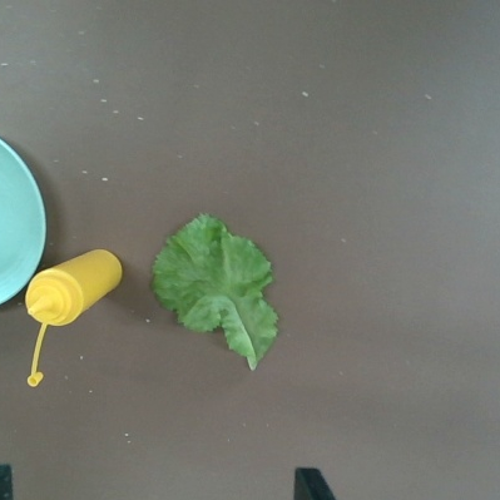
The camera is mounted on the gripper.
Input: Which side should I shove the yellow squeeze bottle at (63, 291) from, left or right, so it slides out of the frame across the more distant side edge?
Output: left
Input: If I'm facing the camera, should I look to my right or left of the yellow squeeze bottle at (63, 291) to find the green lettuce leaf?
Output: left
